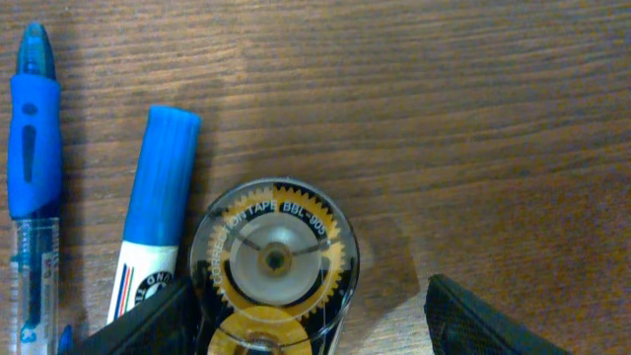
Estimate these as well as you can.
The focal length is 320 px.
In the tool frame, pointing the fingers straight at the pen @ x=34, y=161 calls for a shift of 8 centimetres to the left and 4 centimetres up.
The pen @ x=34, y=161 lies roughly 9 centimetres from the fingertips.
